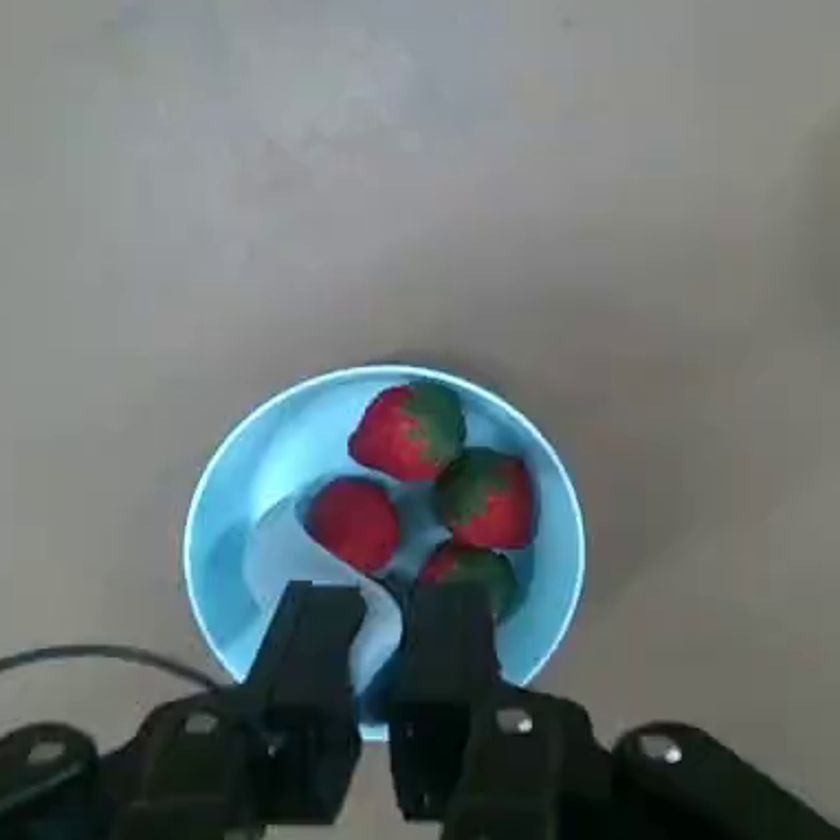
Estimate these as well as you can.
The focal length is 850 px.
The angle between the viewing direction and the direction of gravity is 13°.
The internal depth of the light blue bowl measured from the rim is 0.041 m.
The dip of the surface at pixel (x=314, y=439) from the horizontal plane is 15°.
